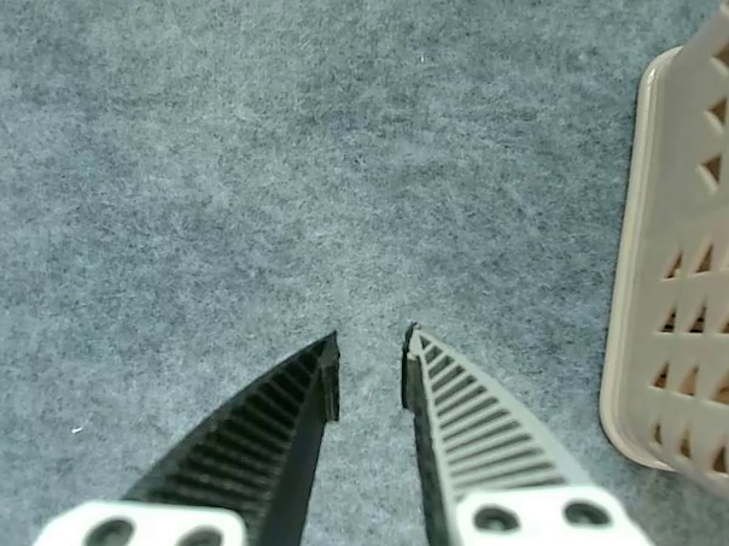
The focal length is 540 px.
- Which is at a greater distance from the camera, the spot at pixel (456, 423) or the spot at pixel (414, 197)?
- The spot at pixel (414, 197).
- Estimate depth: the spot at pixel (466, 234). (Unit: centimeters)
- 19.0 cm.
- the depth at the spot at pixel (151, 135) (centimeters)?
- 20.3 cm.
